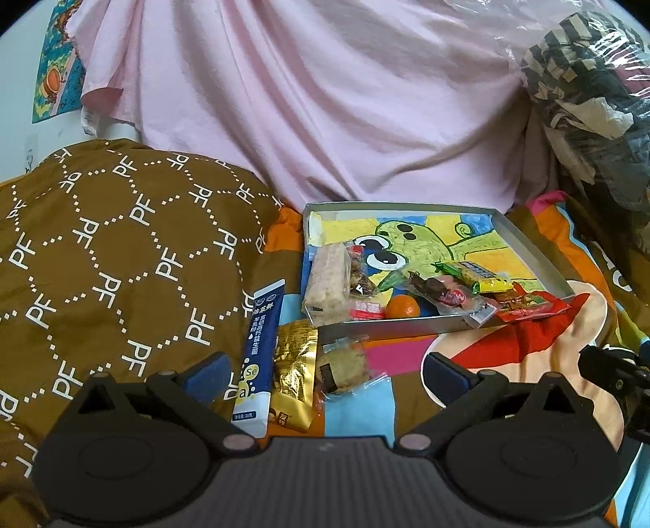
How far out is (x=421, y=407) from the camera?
0.251 meters

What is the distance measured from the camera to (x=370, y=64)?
0.413m

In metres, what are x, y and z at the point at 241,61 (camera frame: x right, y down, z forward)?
(-0.138, -0.355, 0.372)

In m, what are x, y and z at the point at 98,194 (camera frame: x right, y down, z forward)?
(-0.252, -0.097, 0.251)

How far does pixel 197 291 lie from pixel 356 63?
0.434 m

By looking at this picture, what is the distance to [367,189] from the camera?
0.482m

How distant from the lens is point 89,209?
0.241m

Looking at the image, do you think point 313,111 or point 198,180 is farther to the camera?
point 313,111

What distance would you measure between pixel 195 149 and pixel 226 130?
57mm

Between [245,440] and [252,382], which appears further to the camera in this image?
[252,382]

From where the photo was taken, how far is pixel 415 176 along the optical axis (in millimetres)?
487

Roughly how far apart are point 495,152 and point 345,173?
323 mm

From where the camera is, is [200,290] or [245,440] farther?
[200,290]

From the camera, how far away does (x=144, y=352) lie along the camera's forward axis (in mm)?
238

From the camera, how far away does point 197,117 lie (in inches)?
15.56

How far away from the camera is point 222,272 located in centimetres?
31.1

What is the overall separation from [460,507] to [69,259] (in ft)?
1.077

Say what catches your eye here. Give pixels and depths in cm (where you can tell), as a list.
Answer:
- blue sachet [260, 358]: 25.9 cm
- clear-wrapped biscuit [343, 368]
- gold packet [295, 374]: 25.1 cm
- brown pillow [122, 252]: 25.5 cm
- pale cereal bar [327, 280]: 28.6 cm
- shallow grey tray [524, 240]: 41.5 cm
